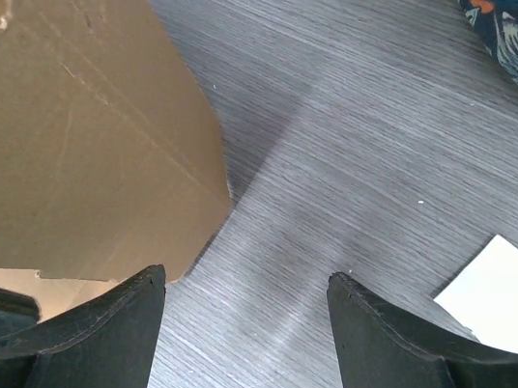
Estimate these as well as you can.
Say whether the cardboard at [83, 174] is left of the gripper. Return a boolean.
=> True
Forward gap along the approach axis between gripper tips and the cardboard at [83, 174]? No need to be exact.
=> Roughly 1 cm ahead of the tips.
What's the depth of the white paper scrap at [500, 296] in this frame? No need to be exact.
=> Estimated at 20 cm.
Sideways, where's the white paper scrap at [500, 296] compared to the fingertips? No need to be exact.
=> That's 14 cm right.
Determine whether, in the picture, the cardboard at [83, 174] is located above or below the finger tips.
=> The cardboard at [83, 174] appears above the finger tips in the picture.
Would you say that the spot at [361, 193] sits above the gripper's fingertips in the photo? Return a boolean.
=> True.
